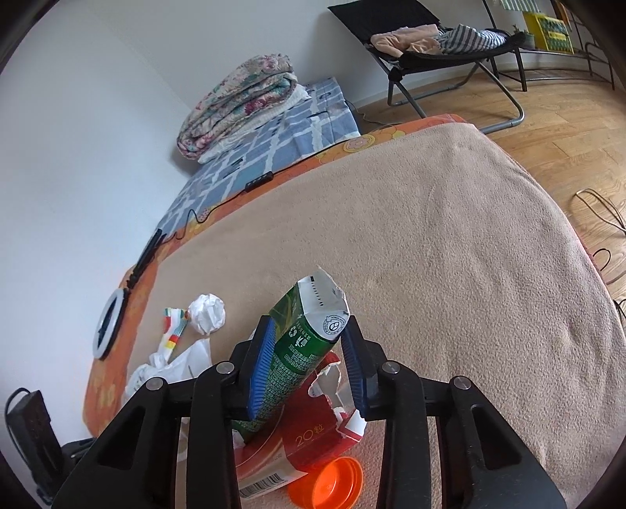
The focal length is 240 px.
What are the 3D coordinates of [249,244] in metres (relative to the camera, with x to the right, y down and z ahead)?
(-0.083, -0.022, 0.336)

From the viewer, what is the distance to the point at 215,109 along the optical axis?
3.185ft

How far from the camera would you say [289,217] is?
0.325m

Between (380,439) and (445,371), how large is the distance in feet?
0.210

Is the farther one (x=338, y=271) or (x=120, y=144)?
(x=120, y=144)

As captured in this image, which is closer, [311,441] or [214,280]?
[311,441]

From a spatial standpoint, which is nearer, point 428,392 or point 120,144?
point 428,392

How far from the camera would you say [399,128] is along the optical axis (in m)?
0.368

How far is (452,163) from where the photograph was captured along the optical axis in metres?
0.235

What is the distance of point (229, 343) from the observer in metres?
0.243

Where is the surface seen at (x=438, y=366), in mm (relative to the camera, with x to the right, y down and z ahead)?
(90, 73, 136)

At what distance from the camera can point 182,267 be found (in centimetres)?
41.8

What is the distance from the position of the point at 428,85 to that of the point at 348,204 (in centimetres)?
155.8

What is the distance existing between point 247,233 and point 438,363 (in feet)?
1.003

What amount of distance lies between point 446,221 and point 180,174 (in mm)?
1430

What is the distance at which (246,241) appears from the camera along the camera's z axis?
345 mm

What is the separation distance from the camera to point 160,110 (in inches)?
43.85
